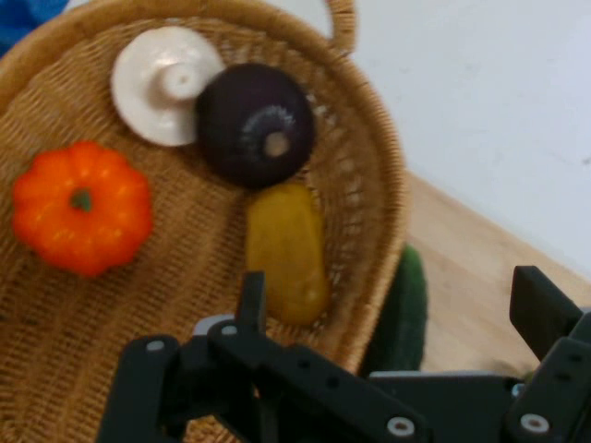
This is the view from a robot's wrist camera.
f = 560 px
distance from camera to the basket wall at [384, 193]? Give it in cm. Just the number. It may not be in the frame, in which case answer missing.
35.8
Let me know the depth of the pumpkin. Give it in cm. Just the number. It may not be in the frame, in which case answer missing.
32.9
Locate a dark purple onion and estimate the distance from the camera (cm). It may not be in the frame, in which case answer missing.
[257, 124], 33.9 cm
